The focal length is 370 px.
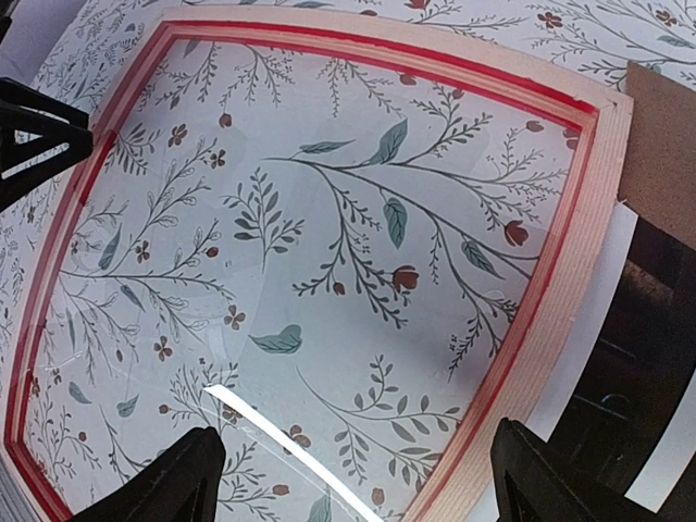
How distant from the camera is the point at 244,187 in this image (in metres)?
0.19

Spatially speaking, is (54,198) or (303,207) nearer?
(303,207)

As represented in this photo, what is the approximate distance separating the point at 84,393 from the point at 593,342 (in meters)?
0.31

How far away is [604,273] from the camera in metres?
0.13

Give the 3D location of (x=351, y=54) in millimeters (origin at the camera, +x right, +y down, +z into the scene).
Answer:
(1, -116, 190)

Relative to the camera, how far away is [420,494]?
14.1 centimetres

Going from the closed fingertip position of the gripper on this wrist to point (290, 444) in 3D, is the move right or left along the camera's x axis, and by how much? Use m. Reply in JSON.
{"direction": "left", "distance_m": 0.030}

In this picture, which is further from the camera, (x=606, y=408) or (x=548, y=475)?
(x=606, y=408)

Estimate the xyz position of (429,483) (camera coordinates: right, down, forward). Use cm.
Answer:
(3.5, 9.9, 14.0)

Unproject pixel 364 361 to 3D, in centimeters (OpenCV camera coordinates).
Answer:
(0.7, 4.5, 16.0)

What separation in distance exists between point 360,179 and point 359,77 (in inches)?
2.45

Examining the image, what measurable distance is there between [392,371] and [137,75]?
0.910ft

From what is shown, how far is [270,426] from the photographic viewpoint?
166 millimetres

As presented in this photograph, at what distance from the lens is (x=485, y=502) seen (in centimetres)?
12.5

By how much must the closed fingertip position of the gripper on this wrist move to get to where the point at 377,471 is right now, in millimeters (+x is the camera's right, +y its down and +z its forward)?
(11, 44, 55)

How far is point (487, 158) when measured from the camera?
0.16 m

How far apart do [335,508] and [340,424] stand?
45 millimetres

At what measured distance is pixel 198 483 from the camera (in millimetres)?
81

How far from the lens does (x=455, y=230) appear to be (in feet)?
0.52

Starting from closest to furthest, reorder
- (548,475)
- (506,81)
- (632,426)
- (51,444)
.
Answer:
(548,475), (632,426), (506,81), (51,444)

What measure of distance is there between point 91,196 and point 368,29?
0.23 metres

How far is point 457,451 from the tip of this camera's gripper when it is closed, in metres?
0.07

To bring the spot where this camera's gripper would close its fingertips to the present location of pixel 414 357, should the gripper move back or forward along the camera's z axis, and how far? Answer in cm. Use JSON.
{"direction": "forward", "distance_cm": 6.1}

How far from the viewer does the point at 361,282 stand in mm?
166

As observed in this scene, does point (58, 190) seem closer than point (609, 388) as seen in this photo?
No

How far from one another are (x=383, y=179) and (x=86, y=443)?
27.2 cm

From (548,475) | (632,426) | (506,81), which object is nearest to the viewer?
(548,475)
